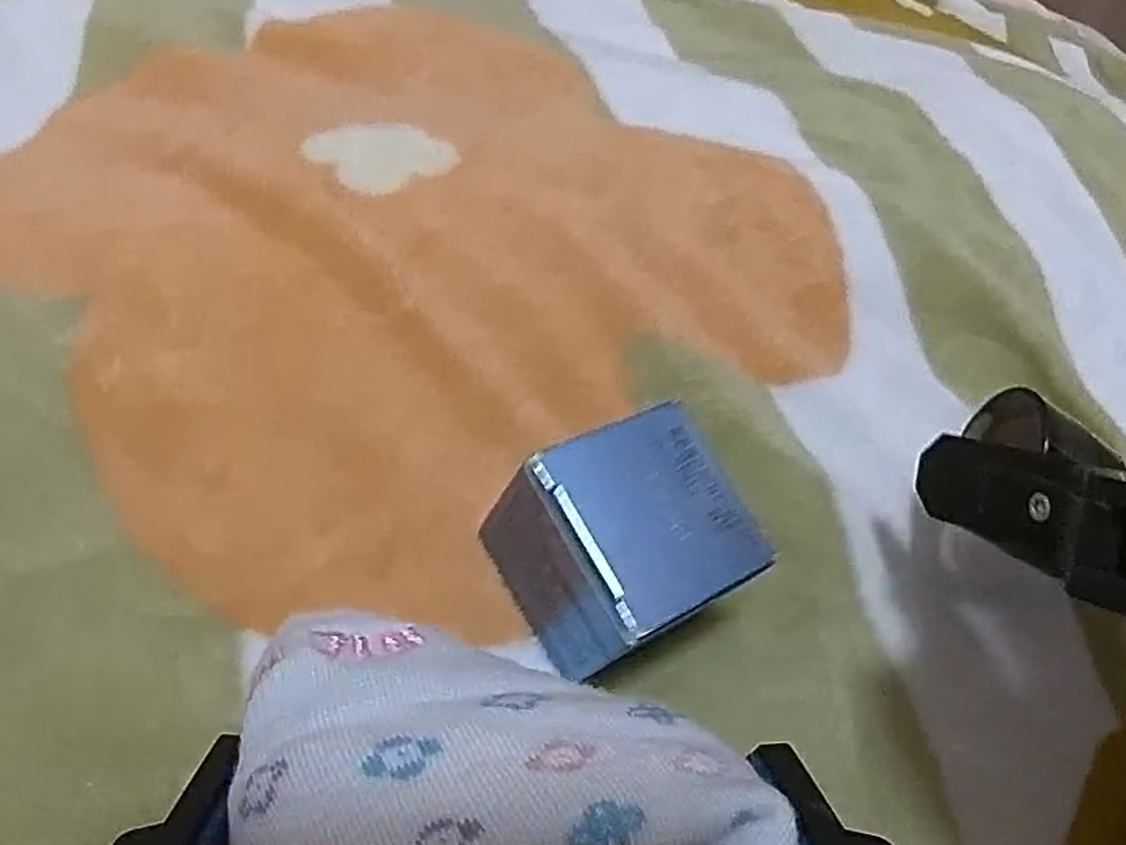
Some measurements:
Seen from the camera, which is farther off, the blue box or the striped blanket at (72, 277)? the striped blanket
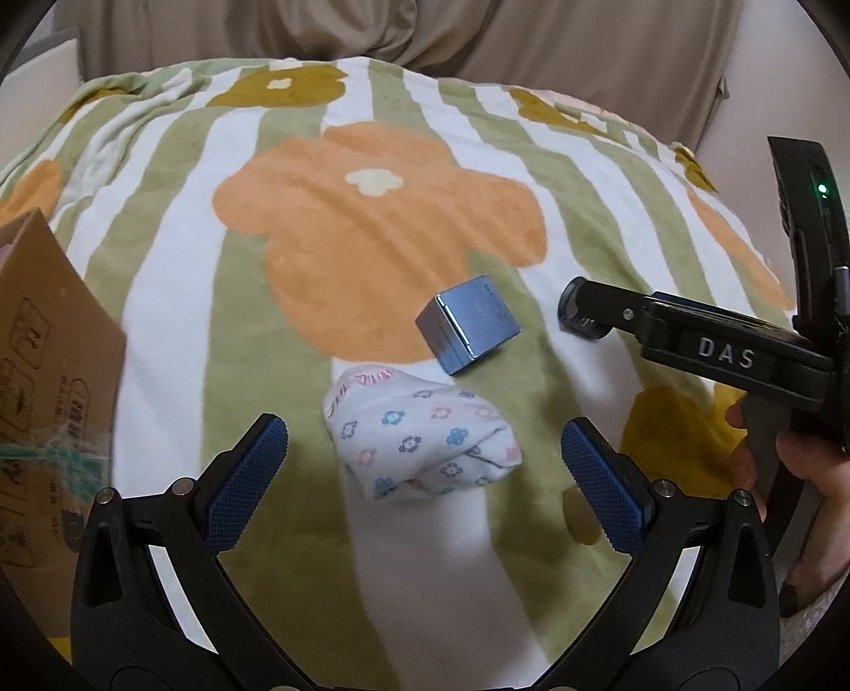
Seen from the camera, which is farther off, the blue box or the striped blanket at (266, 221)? the striped blanket
